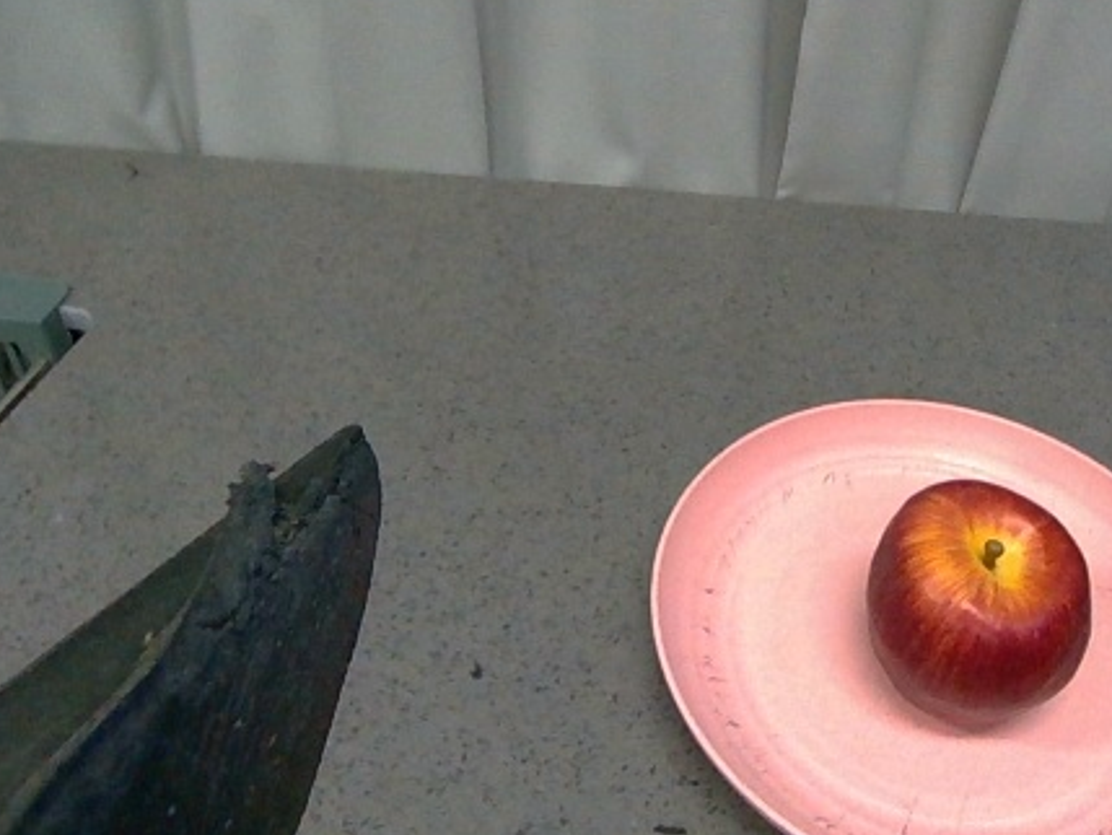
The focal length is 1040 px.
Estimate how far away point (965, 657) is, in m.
0.34
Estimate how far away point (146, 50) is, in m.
0.71
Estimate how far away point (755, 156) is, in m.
0.70
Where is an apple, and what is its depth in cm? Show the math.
Location: (978, 582)
Endpoints: (978, 481), (978, 727)
Span in pixels = 727 - 481 = 246 px
True span ≈ 8.4 cm
Depth = focal length * true span / span in pixels = 1040 * 8.4 / 246 = 35.5 cm
